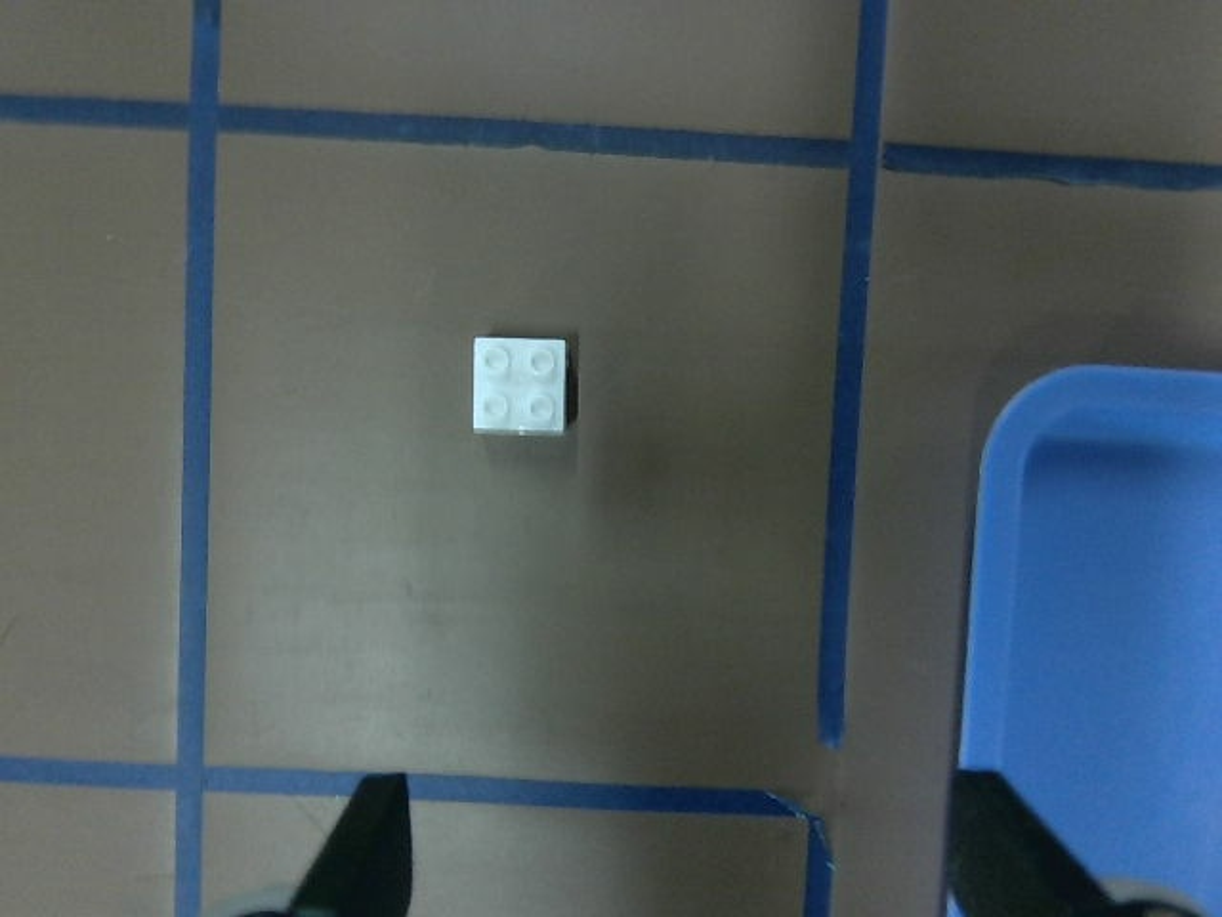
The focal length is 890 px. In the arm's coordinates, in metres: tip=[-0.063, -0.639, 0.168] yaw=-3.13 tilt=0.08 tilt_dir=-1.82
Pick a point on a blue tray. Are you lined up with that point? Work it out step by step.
Blue tray: pixel (1093, 702)
Spot straight below the gripper: (643, 598)
Gap right in the picture ≈ 0.170 m
Gap up in the picture ≈ -0.043 m
Picture right, in the arm's axes = (cos(yaw), sin(yaw)) = (cos(-3.13), sin(-3.13)) = (-1.000, -0.012)
Picture up, in the arm's axes = (-sin(yaw), cos(yaw)) = (0.012, -1.000)
Move = gap right · picture right + gap up · picture up = 0.170 · (-1.000, -0.012) + (-0.043) · (0.012, -1.000) = (-0.171, 0.041) m
Goal = tip + move = (-0.063, -0.639) + (-0.171, 0.041) = (-0.234, -0.598) m
Length of the move = √((-0.171)² + 0.041²) = 0.176 m
Lined up (within 0.02 m)? 0.176 ≥ 0.02, so no
